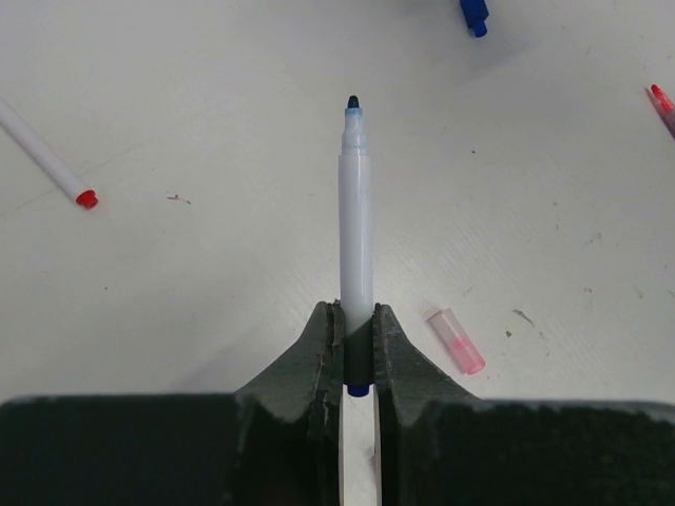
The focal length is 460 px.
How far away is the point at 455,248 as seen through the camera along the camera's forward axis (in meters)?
0.28

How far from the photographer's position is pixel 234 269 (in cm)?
24.3

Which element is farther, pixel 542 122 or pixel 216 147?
pixel 542 122

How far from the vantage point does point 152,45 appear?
0.26m

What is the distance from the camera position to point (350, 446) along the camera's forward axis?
23.0cm

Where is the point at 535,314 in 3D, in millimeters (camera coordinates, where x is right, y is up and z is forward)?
(123, -38, 276)

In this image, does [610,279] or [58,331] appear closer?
[58,331]

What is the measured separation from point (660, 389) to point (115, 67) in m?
0.38

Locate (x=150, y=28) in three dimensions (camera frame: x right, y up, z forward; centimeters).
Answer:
(-10.6, 12.7, 26.6)

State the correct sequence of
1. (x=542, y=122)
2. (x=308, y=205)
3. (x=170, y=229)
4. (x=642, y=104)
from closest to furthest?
(x=170, y=229), (x=308, y=205), (x=542, y=122), (x=642, y=104)

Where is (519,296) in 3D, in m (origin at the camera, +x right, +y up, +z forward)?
(0.113, -0.027, 0.277)

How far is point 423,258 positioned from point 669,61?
0.980 ft

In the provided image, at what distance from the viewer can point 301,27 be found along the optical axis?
0.29 m

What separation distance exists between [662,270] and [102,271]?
13.94 inches

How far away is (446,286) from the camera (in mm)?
268

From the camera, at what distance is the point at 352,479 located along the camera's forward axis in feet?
0.74

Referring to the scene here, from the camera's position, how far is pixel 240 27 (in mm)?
280

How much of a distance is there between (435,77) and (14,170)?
24.6 cm

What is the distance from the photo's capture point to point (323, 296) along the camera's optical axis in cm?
24.9

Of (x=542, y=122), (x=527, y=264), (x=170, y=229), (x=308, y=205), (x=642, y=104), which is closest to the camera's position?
(x=170, y=229)

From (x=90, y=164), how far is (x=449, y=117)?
213 mm

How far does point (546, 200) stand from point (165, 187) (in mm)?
237

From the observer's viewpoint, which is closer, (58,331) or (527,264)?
(58,331)
